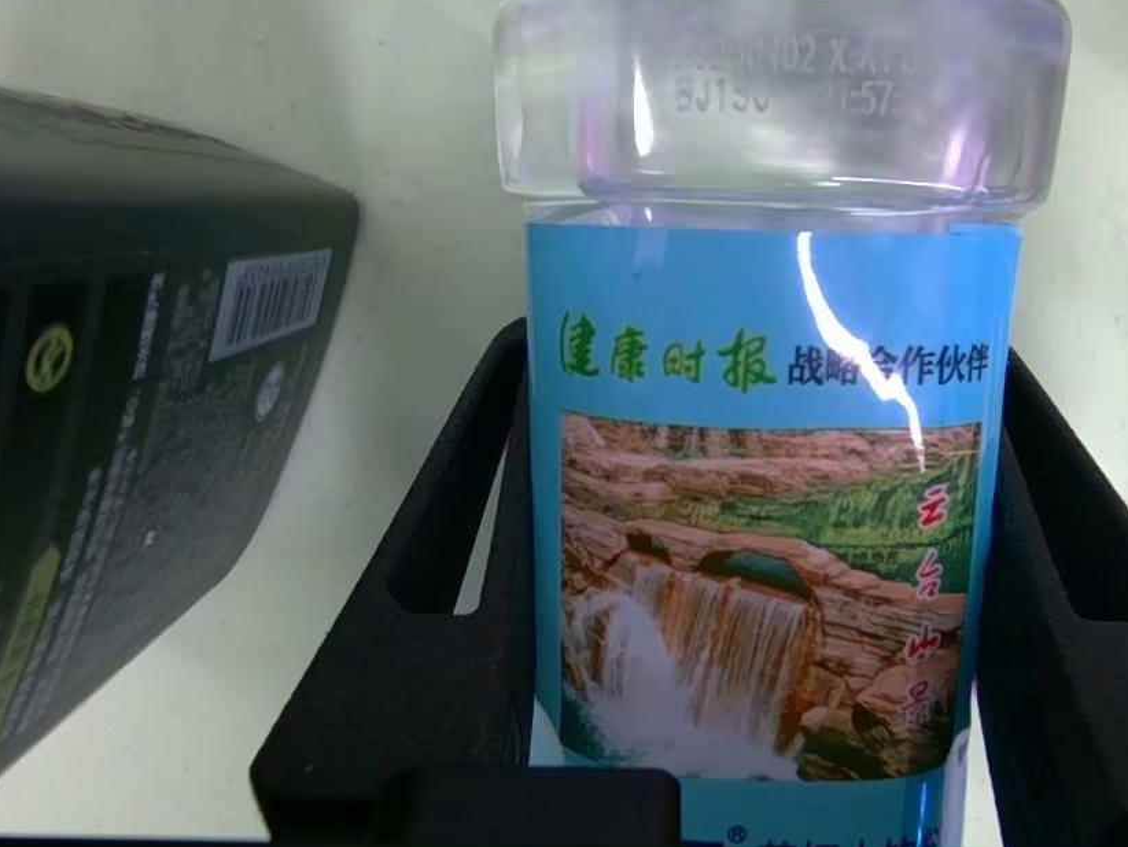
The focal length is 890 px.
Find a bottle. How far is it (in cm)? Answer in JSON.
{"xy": [784, 37], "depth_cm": 8.1}
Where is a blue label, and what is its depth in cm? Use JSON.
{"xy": [771, 363], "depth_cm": 8.1}
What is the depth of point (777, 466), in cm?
8.3
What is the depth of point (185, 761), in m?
0.15
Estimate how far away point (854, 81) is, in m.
0.08
